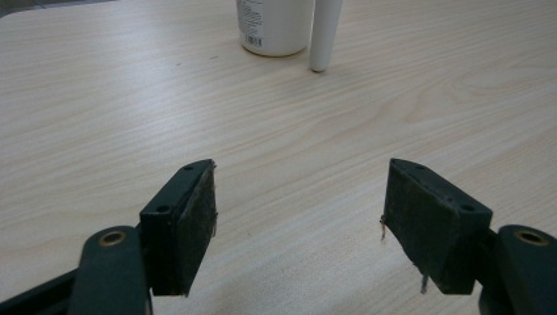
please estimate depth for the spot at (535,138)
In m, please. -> 0.202
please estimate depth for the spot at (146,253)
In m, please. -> 0.069
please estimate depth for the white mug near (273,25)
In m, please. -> 0.247
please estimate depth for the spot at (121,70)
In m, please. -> 0.246
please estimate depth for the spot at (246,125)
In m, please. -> 0.200
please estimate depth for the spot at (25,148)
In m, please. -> 0.176
